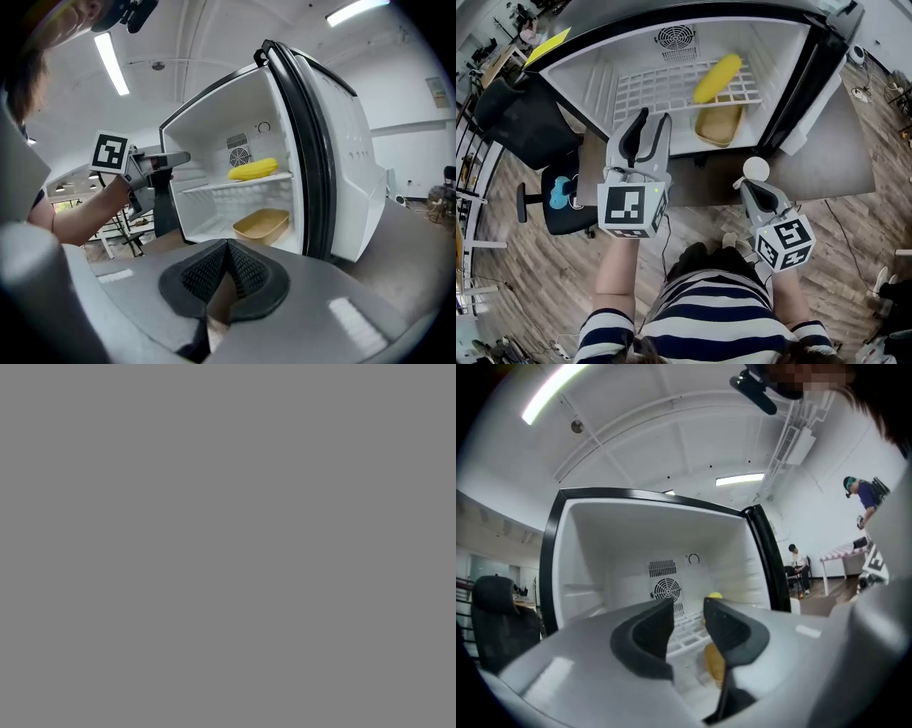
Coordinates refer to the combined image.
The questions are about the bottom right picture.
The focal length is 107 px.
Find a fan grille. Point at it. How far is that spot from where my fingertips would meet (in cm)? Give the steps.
Where the fingertips would meet: pixel (693, 593), depth ≈ 11.0 cm
Fan grille: pixel (665, 590), depth ≈ 32.0 cm
Forward = object depth − fingertip depth = 32.0 − 11.0 = 21.0 cm
Right of the fingertips ≈ -7.5 cm
Down from the fingertips ≈ 9.1 cm
Distance = √(forward² + right² + down²) = √(21.0² + (-7.5)² + 9.1²) = 24.1 cm
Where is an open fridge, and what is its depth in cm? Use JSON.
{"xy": [610, 550], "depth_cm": 25.1}
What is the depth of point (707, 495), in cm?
332.7
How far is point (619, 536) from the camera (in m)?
0.207
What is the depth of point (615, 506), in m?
0.139
